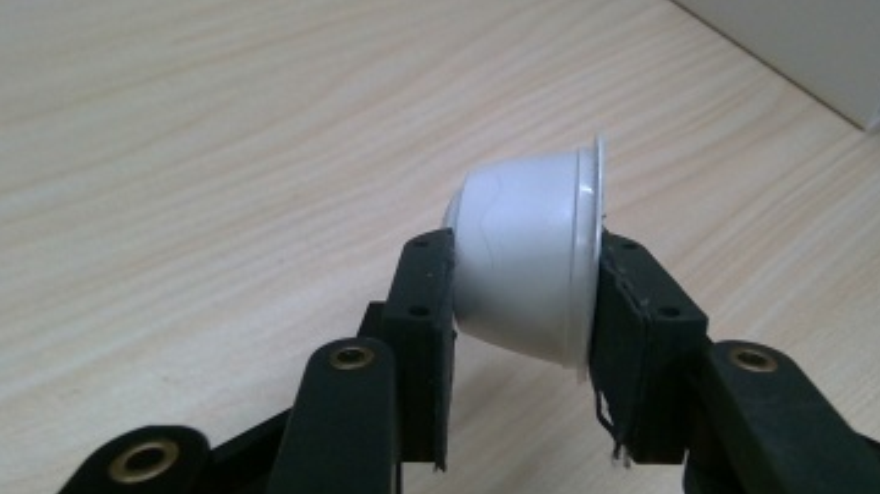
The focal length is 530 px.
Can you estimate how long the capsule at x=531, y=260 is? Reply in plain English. Approximately 4.0 centimeters.
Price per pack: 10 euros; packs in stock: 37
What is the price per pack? 10 euros
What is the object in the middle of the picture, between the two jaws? It is a small whitish capsule with a flat rim, shaped like a little cup.
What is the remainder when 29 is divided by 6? The remainder is 5
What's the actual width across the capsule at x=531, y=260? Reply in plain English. I'd put it at 2.6 centimeters.
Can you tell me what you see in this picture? My black gripper is pinching a pale, rimmed capsule over a surface with a light wood grain.
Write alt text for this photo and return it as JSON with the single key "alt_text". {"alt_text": "A black robotic gripper holding a small white capsule above a light wood-grain surface"}
